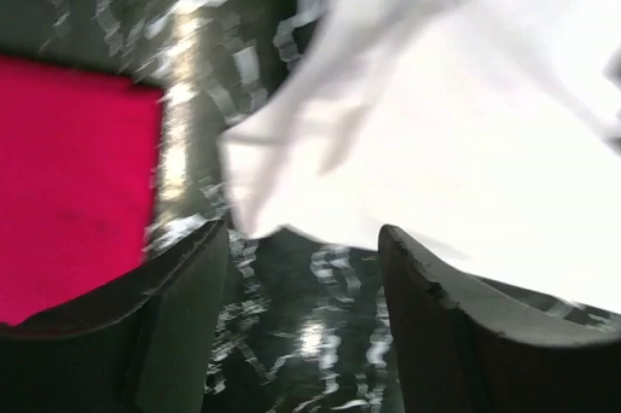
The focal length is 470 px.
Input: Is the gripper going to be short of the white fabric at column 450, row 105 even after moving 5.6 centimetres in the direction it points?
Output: yep
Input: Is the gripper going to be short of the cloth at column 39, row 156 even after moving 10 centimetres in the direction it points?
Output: nope
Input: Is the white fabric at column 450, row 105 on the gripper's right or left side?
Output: right
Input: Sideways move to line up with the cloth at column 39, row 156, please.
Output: 5.2 inches left
